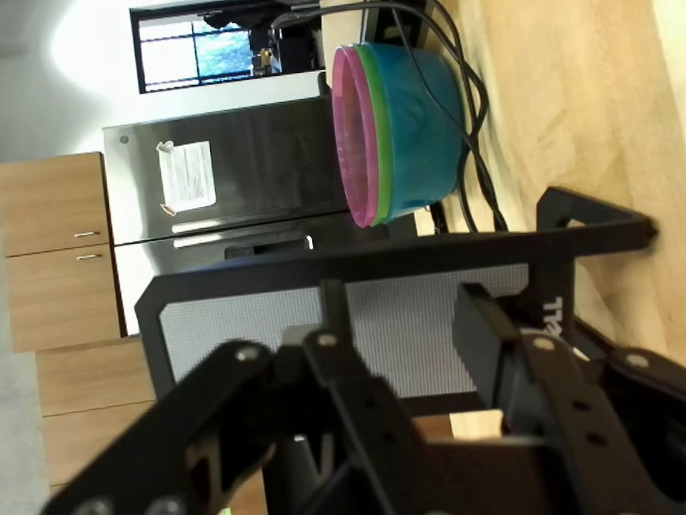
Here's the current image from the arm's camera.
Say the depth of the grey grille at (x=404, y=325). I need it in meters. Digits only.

0.17

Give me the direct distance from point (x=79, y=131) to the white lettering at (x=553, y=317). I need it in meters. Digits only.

4.52

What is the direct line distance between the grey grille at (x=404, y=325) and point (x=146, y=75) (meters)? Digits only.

4.51

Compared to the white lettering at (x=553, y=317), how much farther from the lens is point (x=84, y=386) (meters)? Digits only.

2.07

